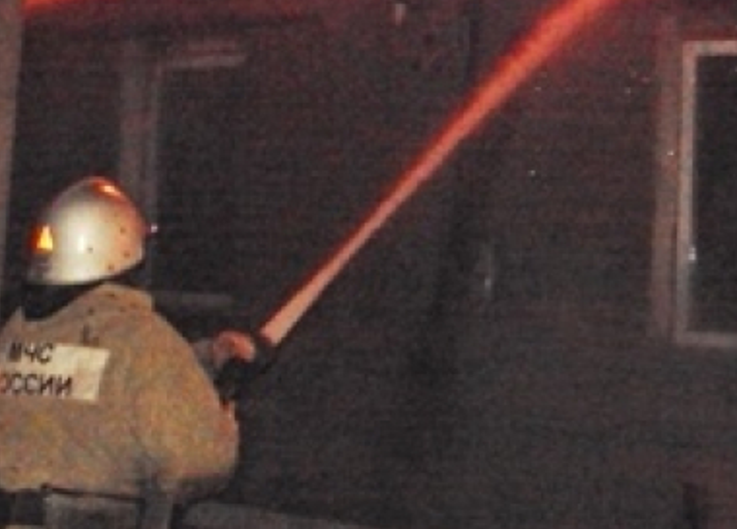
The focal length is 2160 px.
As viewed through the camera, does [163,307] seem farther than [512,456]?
Yes

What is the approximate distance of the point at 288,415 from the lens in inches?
446

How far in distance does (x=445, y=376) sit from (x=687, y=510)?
13.0 feet

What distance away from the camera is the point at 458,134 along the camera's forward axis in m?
10.6

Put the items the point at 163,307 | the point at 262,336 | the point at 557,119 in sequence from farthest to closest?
the point at 163,307, the point at 557,119, the point at 262,336

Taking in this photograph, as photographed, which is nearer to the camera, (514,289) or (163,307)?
(514,289)

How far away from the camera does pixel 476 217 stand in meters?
10.5

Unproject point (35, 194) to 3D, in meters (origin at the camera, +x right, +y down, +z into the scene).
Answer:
(-2.01, -0.42, 13.07)

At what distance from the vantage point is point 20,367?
578 cm

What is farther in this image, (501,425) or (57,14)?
(57,14)

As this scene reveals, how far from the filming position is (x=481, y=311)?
10.4 m

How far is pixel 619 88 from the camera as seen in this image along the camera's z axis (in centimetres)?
990

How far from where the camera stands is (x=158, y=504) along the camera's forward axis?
5.60 meters

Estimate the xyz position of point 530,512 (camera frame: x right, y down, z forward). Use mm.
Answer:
(759, 1163, 10106)

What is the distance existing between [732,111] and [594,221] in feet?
2.80

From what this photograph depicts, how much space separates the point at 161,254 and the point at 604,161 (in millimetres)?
3314

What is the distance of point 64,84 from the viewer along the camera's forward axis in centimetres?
1293

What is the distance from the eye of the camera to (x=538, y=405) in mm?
10132

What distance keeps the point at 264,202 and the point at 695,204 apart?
9.08 ft

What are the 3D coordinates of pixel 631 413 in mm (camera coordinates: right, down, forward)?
(1190, 676, 9756)

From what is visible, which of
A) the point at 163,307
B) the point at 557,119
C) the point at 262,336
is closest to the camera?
the point at 262,336

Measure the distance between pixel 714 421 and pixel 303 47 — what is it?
10.8 feet

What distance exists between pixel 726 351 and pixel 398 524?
1.97 m
